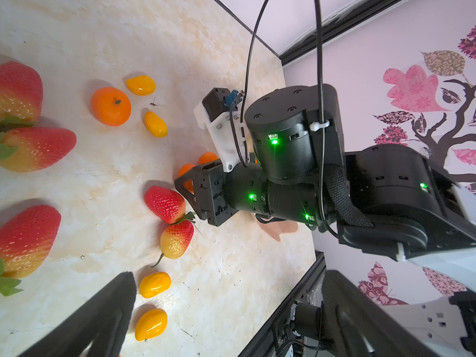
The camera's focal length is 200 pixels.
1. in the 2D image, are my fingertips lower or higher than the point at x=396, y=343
Higher.
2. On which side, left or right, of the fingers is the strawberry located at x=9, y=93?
left
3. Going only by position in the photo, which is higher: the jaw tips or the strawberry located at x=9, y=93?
The strawberry located at x=9, y=93.
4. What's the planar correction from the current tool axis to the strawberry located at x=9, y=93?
Left: 17.8cm, up: 6.7cm.
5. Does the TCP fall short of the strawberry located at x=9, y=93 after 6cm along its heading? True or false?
True.
